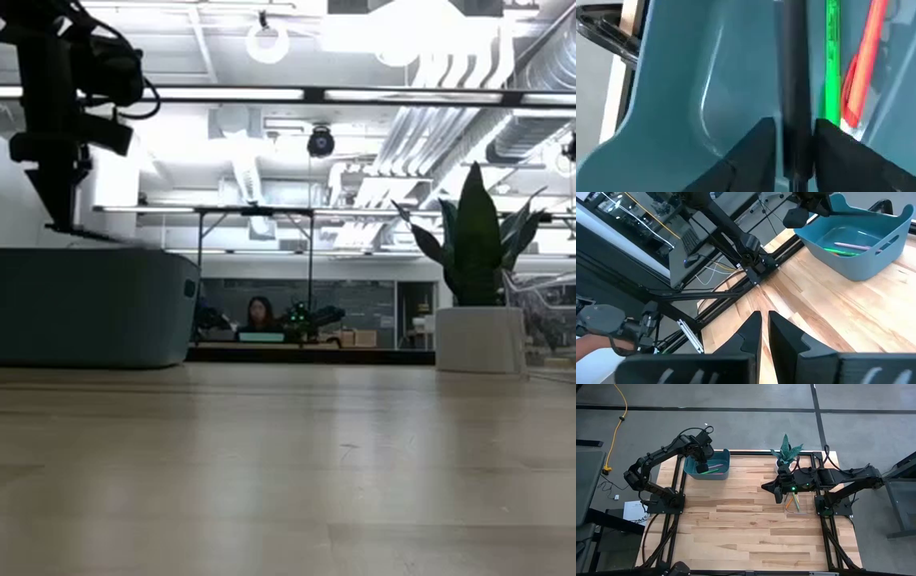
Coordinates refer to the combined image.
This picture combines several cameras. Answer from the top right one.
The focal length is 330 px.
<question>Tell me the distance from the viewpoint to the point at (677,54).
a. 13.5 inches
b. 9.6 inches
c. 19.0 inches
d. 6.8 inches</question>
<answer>b. 9.6 inches</answer>
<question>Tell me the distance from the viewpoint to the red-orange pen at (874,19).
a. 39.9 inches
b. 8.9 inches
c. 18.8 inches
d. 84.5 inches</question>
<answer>b. 8.9 inches</answer>
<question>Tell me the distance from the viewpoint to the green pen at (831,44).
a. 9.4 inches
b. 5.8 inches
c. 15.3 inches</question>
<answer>a. 9.4 inches</answer>
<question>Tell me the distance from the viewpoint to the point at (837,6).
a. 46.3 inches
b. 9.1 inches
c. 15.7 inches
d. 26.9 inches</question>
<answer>b. 9.1 inches</answer>
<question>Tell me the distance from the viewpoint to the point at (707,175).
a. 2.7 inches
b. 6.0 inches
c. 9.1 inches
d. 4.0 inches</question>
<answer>a. 2.7 inches</answer>
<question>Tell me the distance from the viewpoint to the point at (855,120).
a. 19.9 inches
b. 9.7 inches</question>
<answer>b. 9.7 inches</answer>
